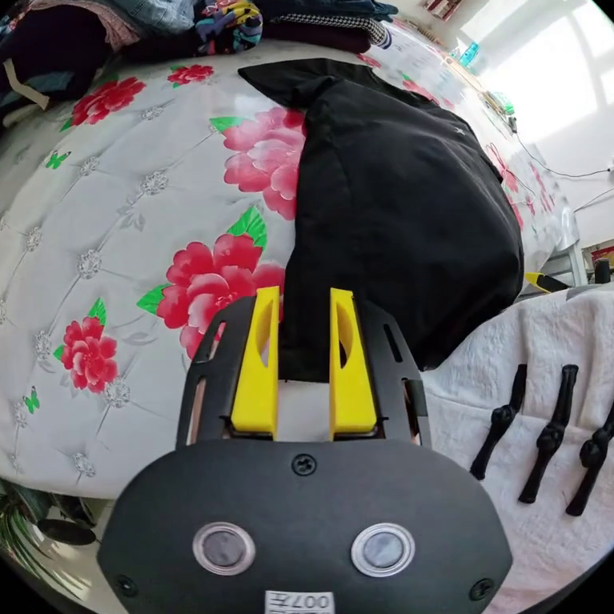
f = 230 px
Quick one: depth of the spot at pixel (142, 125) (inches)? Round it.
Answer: 8 in
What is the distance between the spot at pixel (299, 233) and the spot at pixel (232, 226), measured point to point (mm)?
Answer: 74 mm
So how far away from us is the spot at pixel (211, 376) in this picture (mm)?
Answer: 75 mm
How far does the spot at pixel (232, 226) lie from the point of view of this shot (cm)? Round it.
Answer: 22 cm
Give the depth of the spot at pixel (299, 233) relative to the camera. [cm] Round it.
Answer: 24 cm
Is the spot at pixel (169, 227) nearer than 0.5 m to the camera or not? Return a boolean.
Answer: true
